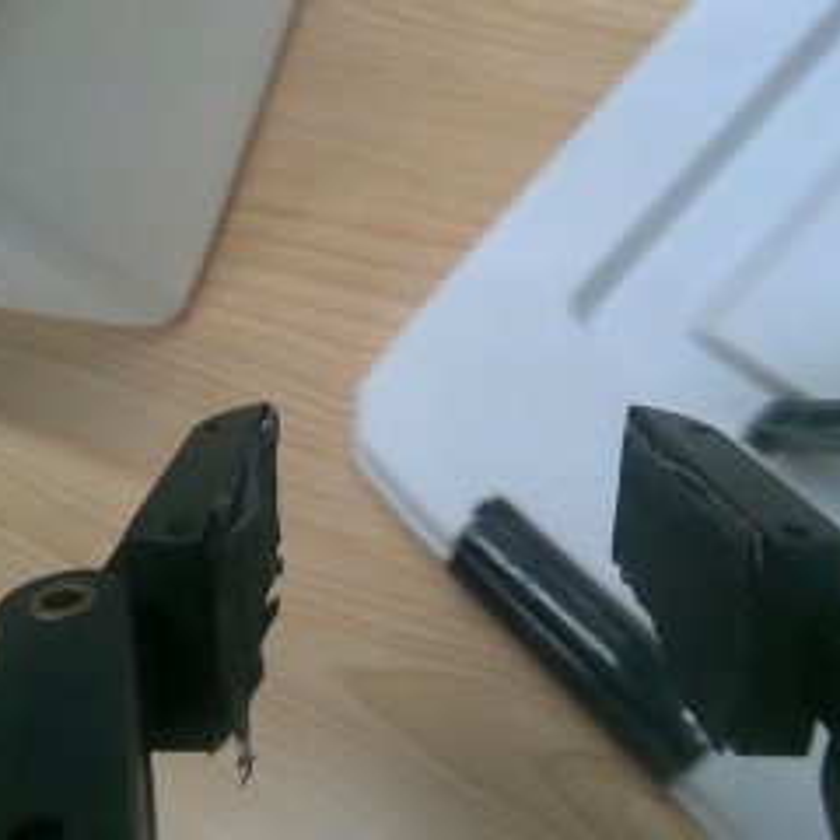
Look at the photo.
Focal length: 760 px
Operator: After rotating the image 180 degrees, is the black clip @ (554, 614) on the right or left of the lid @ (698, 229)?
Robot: Right
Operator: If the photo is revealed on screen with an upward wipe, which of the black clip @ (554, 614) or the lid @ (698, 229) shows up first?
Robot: The black clip
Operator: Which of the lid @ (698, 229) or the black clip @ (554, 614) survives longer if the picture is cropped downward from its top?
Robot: The black clip
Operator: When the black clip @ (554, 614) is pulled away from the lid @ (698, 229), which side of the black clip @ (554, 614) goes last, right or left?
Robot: Right
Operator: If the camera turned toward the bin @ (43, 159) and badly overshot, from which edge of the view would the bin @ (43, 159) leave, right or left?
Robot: Right
